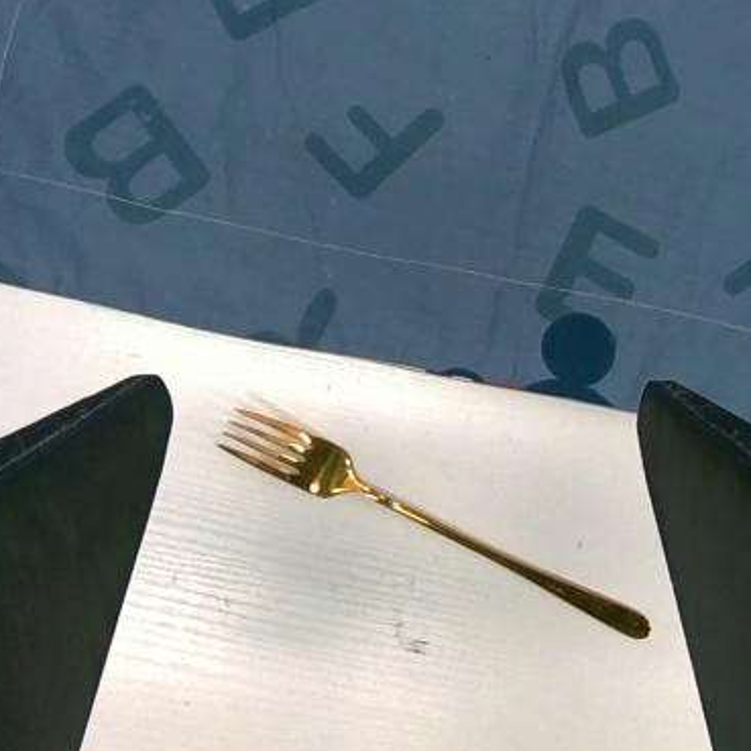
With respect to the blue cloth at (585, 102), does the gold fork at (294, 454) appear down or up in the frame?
down
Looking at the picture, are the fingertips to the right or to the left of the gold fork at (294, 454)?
right
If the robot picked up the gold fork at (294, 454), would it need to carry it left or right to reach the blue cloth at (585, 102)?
right
